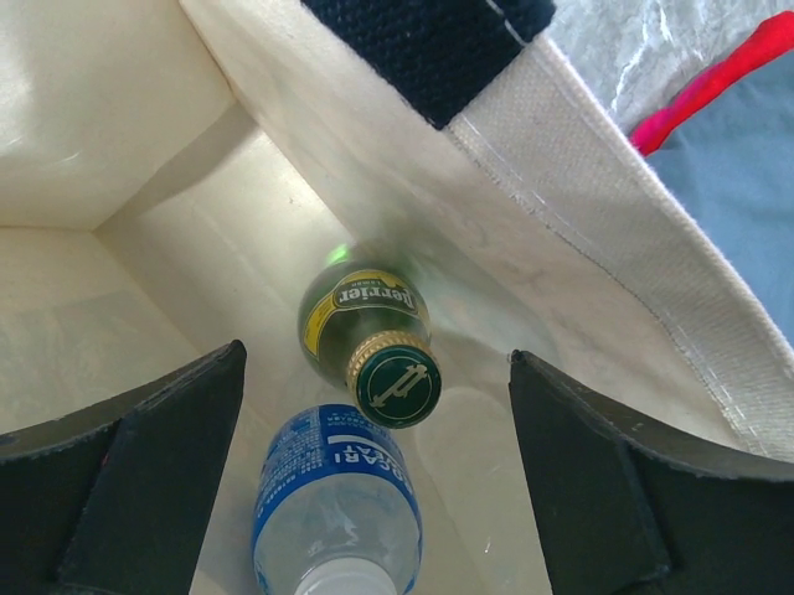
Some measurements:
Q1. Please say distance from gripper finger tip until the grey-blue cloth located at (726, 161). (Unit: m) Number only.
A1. 0.273

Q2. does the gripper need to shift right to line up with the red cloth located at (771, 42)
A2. yes

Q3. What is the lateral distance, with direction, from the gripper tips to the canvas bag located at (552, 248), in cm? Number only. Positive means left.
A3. -4.0

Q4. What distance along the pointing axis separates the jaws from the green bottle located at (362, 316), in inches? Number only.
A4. 1.3

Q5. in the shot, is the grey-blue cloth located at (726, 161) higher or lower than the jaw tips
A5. higher

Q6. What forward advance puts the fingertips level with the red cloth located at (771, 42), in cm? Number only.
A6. 23.5

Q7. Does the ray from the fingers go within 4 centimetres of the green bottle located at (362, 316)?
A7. yes

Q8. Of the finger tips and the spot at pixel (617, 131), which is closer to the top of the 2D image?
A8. the spot at pixel (617, 131)

